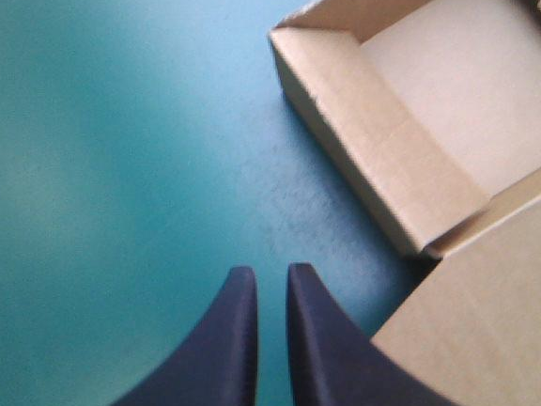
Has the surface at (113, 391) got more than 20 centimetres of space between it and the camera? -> Yes
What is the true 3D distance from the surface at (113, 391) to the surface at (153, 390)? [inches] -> 14.1 inches
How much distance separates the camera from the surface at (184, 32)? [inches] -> 17.5 inches
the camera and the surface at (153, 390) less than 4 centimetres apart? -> No
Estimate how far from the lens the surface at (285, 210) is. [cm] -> 39.9 centimetres
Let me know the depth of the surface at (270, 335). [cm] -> 38.0 centimetres
